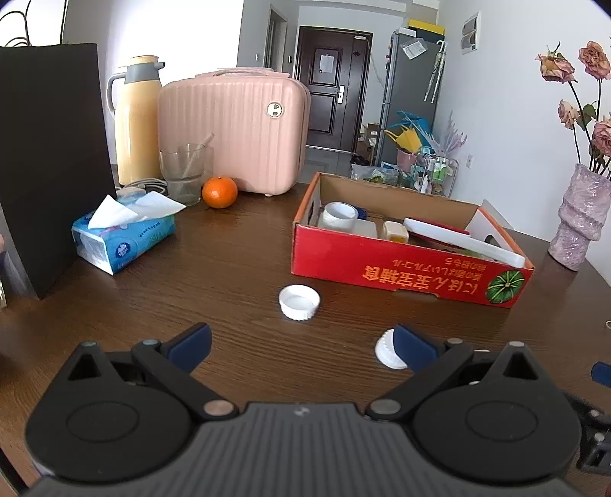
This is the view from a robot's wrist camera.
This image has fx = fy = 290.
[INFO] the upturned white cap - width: 44 millimetres
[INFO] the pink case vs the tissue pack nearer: the tissue pack
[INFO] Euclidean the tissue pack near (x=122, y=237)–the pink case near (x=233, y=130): 294 millimetres
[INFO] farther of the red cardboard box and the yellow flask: the yellow flask
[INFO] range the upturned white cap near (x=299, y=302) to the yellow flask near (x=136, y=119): 559 millimetres
